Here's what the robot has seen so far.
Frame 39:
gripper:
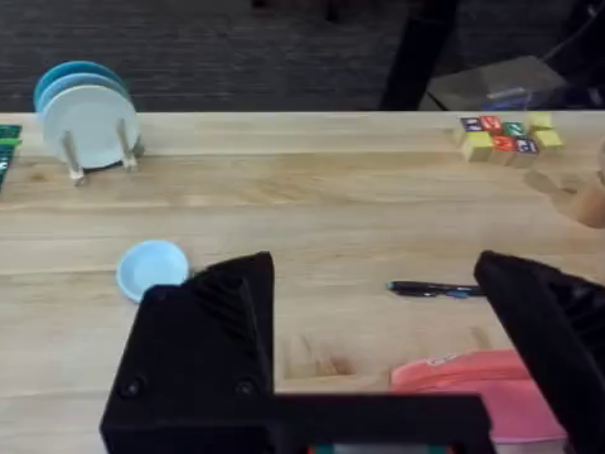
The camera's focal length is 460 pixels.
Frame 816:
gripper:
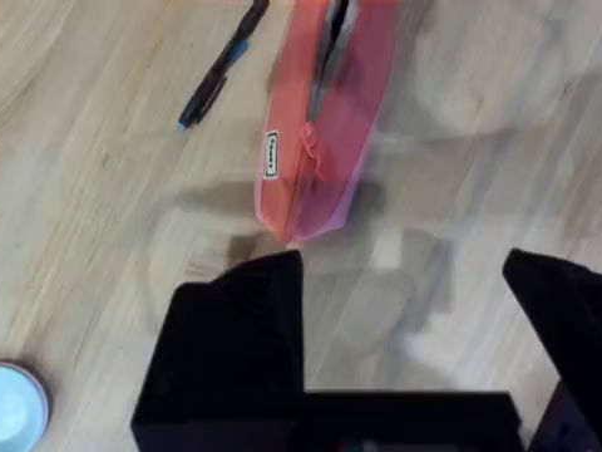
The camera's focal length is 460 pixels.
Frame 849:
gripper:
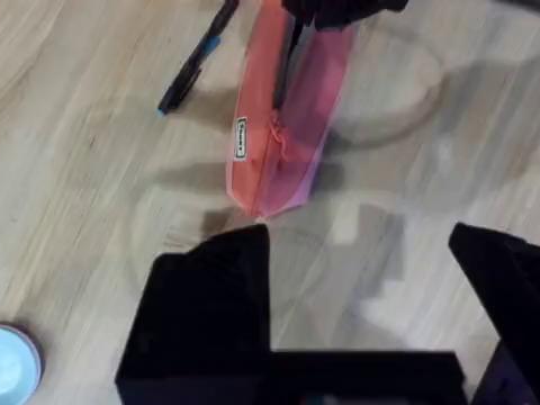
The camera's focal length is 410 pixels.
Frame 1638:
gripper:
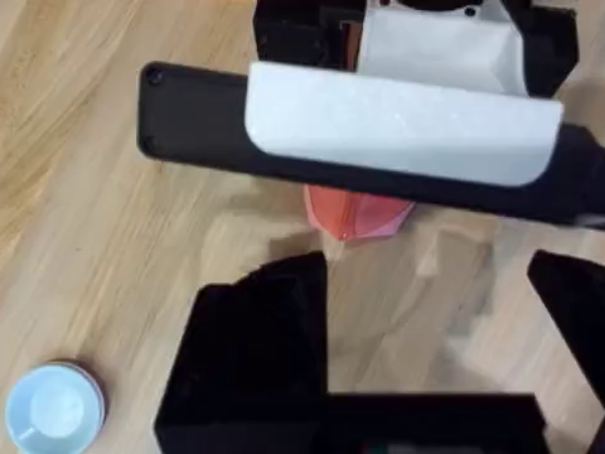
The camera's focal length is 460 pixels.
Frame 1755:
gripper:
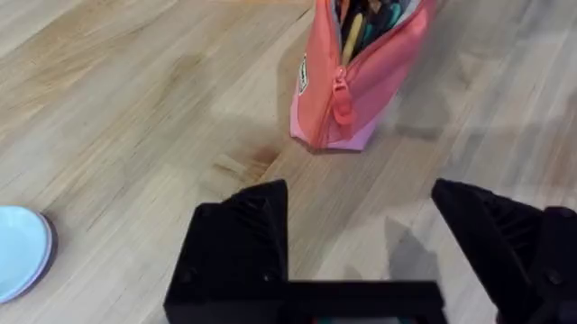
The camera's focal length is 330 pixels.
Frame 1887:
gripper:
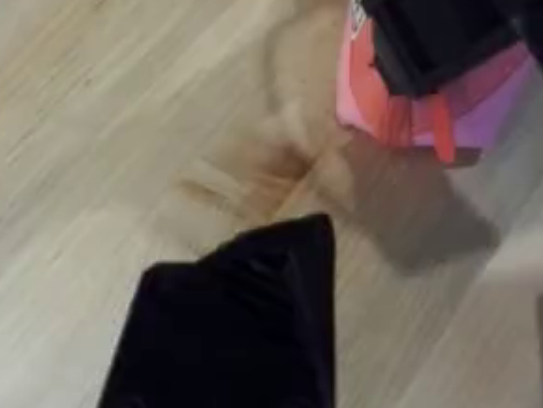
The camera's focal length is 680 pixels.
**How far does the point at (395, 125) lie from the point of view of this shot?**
297 millimeters from the camera.

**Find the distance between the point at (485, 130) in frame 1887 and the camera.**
Roughly 310 millimeters from the viewpoint.

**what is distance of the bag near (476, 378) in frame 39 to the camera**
Estimated at 438 millimeters.

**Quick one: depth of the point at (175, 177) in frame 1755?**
Depth: 311 millimeters.

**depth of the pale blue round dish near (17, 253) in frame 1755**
Approximately 268 millimeters.

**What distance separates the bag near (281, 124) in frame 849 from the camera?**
Depth: 306 millimeters.

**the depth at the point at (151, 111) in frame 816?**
Its depth is about 388 millimeters.

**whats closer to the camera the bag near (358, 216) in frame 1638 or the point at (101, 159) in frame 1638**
The bag near (358, 216) in frame 1638, by the look of it.

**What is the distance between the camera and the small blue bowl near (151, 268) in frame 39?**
520 millimeters.

